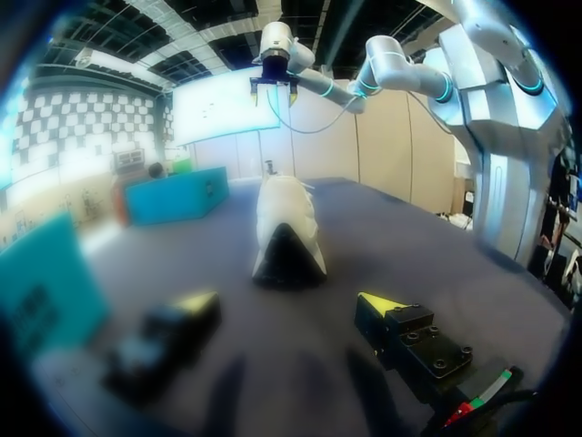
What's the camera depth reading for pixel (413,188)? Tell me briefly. Depth: 2.282 meters.
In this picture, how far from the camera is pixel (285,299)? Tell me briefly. Approximately 0.197 meters.
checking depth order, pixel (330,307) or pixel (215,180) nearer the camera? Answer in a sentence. Pretty sure it's pixel (330,307).
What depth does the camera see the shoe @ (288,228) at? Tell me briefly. 0.190 meters from the camera.
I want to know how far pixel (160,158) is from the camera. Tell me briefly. 4.829 meters or so.
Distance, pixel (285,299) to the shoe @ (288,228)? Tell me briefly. Estimated: 0.078 meters.
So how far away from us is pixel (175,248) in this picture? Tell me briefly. 0.340 meters or so.
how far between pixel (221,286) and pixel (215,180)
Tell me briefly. Roughly 0.556 meters.
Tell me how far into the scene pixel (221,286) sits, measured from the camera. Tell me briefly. Around 0.225 meters.
